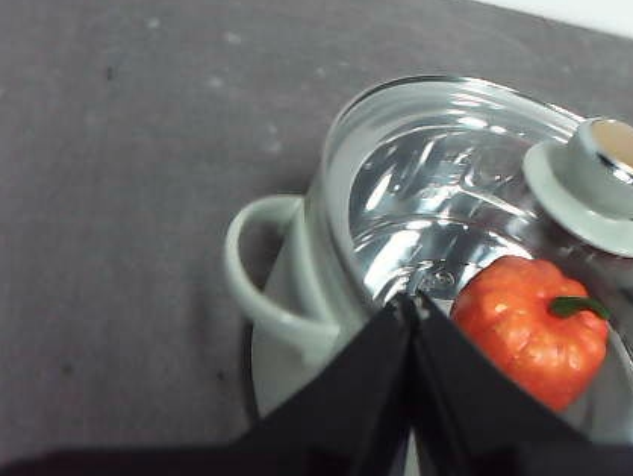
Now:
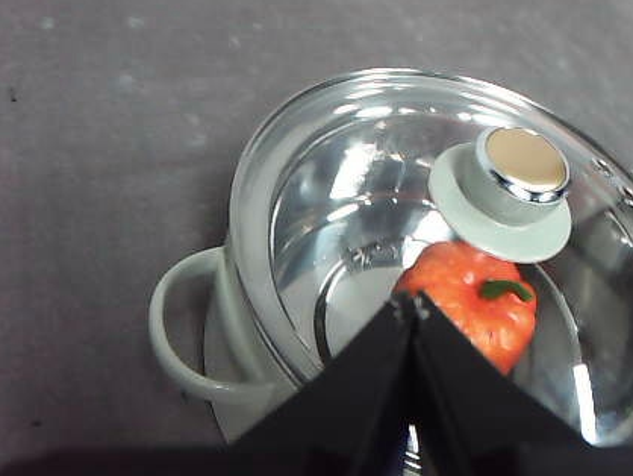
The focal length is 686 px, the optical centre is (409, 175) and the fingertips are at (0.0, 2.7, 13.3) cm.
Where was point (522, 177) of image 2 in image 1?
[626, 162]
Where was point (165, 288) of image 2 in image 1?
[243, 221]
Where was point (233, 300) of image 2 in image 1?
[309, 242]
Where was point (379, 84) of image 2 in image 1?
[475, 96]
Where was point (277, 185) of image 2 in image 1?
[364, 162]
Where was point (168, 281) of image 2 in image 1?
[246, 215]
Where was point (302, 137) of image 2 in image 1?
[393, 125]
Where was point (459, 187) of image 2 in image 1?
[555, 176]
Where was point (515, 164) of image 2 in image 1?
[620, 151]
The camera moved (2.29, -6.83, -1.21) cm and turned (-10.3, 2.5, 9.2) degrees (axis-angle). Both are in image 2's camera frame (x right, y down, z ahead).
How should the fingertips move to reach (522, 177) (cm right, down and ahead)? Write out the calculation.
In image 1: (626, 162)
Lens distortion: small
Without the rotation = (626, 162) rotated by (10.3, -2.5, -9.2) degrees = (583, 5)
Disparity in y = 5 − 177 = -172 px
Pixels from centre = 5 − 175 = -170 px
Depth = (focal length × move down − pixels from centre × move ahead) ÷ disparity = (686 × (-6.83) − (-170) × (-1.21)) ÷ (-172) = (-4685.38 − 205.7) ÷ (-172) = -4891.08 ÷ (-172) = 28.4 cm
Right of the camera = (x − centre x) × depth ÷ focal length = (522 − 409) × 28.4 ÷ 686 = 4.7 cm
Down from the camera = (y − centre y) × depth ÷ focal length = (177 − 175) × 28.4 ÷ 686 = 0.1 cm
From the fingertips = (right, down, depth) − fingertips = (4.7, 0.1, 28.4) − (0.0, 2.7, 13.3) = (4.7, -2.6, 15.1) cm
Between the fingers? no
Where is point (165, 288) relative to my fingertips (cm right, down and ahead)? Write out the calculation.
In image 1: (243, 221)
Lens distortion: small
Without the rotation = (243, 221) rotated by (10.3, -2.5, -9.2) degrees = (211, 126)
Disparity in y = 126 − 288 = -162 px
Pixels from centre = 126 − 175 = -49 px
Depth = (focal length × move down − pixels from centre × move ahead) ÷ disparity = (686 × (-6.83) − (-49) × (-1.21)) ÷ (-162) = (-4685.38 − 59.29) ÷ (-162) = -4744.67 ÷ (-162) = 29.3 cm
Right of the camera = (x − centre x) × depth ÷ focal length = (165 − 409) × 29.3 ÷ 686 = -10.4 cm
Down from the camera = (y − centre y) × depth ÷ focal length = (288 − 175) × 29.3 ÷ 686 = 4.8 cm
From the fingertips = (right, down, depth) − fingertips = (-10.4, 4.8, 29.3) − (0.0, 2.7, 13.3) = (-10.4, 2.1, 16.0) cm
Between the fingers? no
